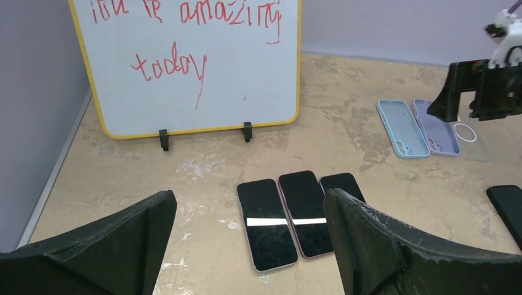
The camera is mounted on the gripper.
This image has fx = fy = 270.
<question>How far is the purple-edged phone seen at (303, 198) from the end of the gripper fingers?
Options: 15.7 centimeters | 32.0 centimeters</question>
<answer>32.0 centimeters</answer>
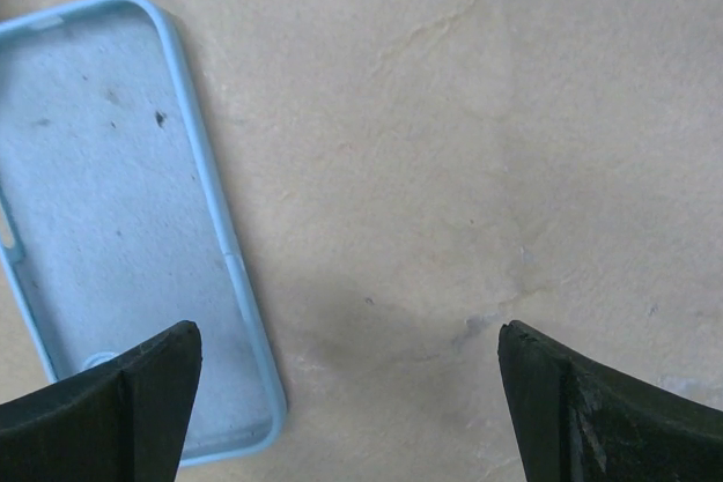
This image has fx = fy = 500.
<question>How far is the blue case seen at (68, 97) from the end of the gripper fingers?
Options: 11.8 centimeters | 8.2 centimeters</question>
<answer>11.8 centimeters</answer>
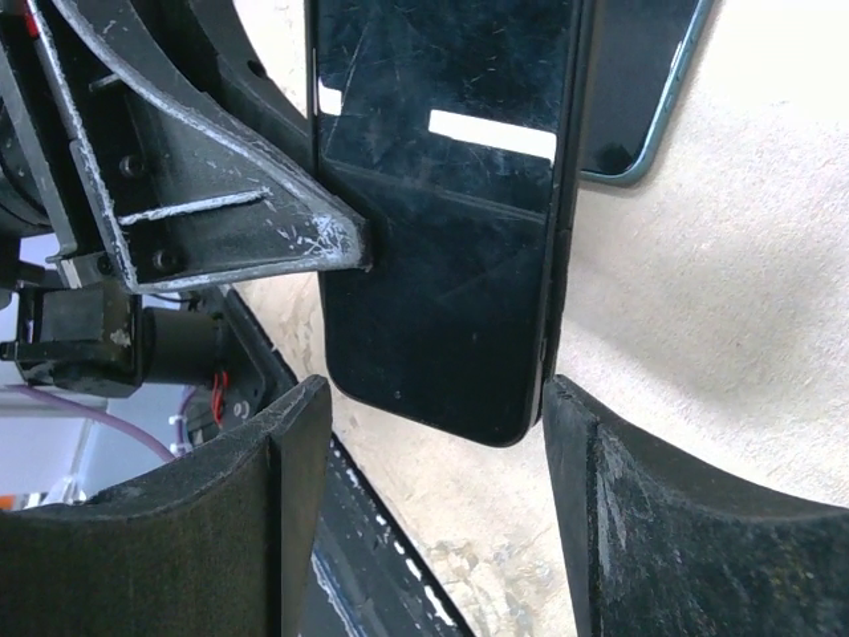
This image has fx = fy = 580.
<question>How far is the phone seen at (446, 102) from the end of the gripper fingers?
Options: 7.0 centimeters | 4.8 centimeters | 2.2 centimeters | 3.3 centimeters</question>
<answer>7.0 centimeters</answer>
